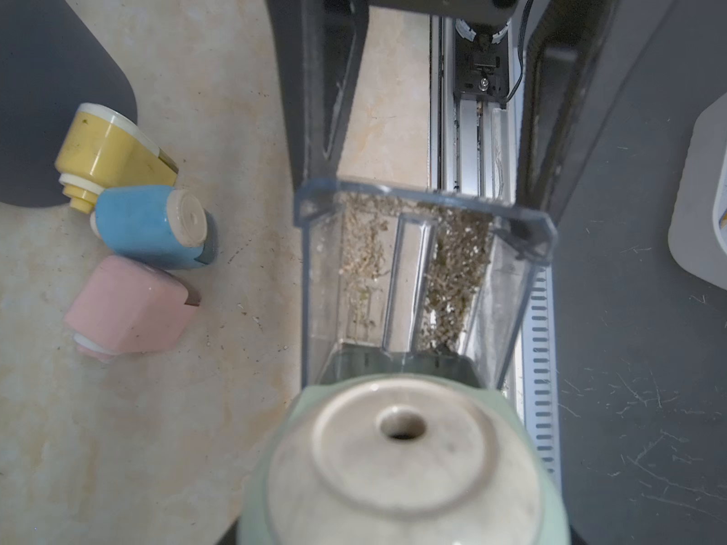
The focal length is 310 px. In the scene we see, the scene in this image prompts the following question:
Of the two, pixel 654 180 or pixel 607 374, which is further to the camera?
pixel 654 180

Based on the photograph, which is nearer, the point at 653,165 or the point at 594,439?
the point at 594,439

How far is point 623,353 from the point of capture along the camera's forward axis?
0.323 metres

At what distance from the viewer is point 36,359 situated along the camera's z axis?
0.329 m

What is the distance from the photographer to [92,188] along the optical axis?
283mm

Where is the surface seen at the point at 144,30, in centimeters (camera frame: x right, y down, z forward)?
(-25.4, -26.5, 39.6)

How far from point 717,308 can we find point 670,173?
166mm

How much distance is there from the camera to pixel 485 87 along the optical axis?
370 millimetres

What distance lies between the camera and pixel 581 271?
0.341 metres

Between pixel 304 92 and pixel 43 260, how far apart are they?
1.377ft

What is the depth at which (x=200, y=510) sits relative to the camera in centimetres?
30.0

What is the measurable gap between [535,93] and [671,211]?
0.425 metres

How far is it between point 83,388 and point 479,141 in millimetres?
501

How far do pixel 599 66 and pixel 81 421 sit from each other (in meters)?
0.449

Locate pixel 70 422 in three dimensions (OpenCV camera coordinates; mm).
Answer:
(-284, 137, 317)

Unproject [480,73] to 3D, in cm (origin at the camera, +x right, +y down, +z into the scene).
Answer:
(14.6, -23.0, 37.7)

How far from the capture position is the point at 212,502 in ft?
0.989

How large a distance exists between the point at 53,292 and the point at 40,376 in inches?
3.06

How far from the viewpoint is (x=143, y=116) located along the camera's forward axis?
377 millimetres

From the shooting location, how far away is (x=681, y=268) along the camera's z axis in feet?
1.118
